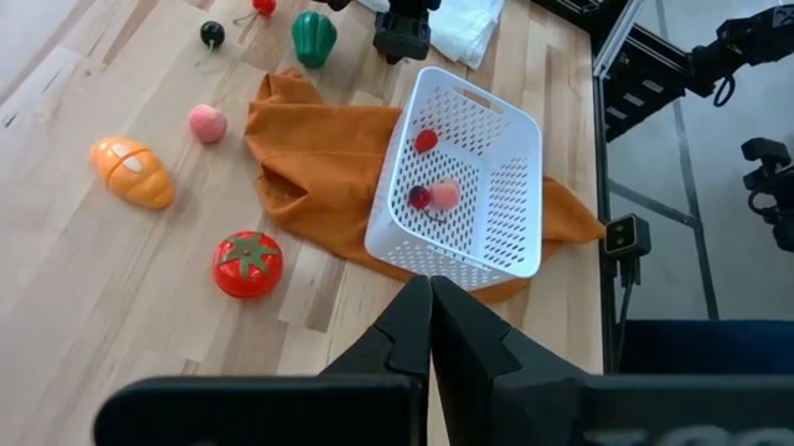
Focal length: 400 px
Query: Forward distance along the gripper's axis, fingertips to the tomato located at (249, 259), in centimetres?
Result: About 18.4 cm.
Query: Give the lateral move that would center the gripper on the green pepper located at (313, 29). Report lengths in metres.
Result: 0.104 m left.
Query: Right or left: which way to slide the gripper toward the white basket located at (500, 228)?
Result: Right.
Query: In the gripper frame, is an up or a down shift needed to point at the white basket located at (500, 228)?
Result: Down.
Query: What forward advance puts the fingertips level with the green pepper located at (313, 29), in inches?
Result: About 15.0 in.
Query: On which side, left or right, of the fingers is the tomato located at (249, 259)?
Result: Left.
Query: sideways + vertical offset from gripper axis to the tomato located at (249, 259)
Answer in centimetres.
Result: 12.6 cm left and 7.4 cm down.
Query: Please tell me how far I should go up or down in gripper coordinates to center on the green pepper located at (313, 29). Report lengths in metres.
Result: 0.109 m up.
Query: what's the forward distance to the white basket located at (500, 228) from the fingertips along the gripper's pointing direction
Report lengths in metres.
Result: About 0.301 m.
